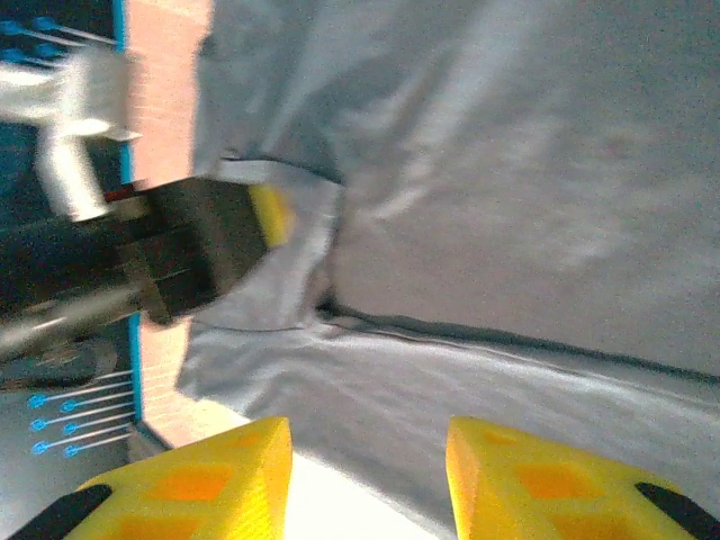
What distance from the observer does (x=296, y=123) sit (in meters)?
0.347

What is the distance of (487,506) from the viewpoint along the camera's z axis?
66 mm

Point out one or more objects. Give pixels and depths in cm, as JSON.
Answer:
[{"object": "grey cloth", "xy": [540, 168], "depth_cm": 20.9}]

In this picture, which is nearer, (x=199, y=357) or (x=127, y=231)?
(x=127, y=231)

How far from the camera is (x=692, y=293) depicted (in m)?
0.169

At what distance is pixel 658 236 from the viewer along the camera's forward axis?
175 millimetres

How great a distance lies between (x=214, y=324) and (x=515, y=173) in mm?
344

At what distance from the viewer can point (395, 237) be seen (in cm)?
27.8

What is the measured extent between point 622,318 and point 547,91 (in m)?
0.109

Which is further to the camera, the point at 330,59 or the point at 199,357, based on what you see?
the point at 199,357

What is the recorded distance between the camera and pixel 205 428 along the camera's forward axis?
0.514 meters

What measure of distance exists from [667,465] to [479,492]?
15.7 cm

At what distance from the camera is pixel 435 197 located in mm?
253

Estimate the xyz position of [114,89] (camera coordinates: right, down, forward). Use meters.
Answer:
(-0.112, -0.084, 0.197)

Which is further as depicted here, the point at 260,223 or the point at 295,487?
the point at 295,487

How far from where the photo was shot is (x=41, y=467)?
661 mm

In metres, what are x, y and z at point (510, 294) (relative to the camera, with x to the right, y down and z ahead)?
(0.076, 0.010, 0.224)

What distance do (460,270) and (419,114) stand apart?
95mm
